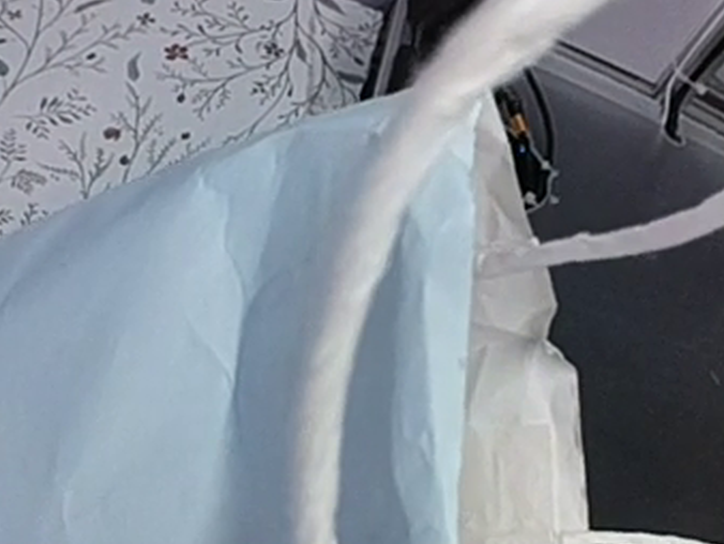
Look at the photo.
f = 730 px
1. How far away does the spot at <352, 91> sit from the point where this was shot, in m?
0.553
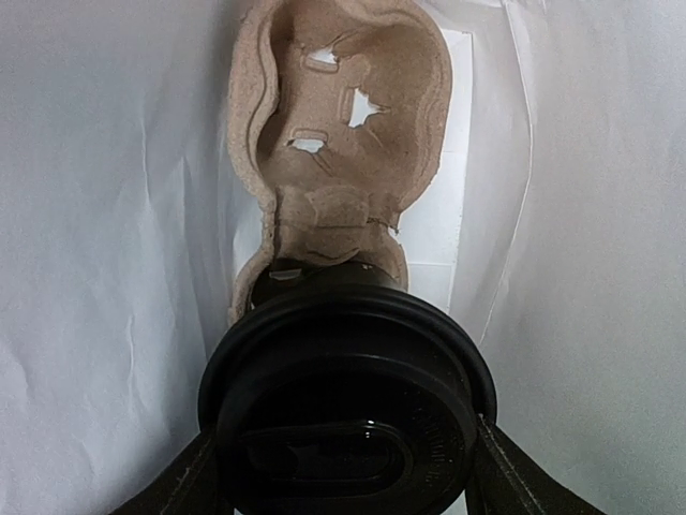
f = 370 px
2. How far away does the spot at <462, 369> sit from the point where this was shot, in m?
0.092
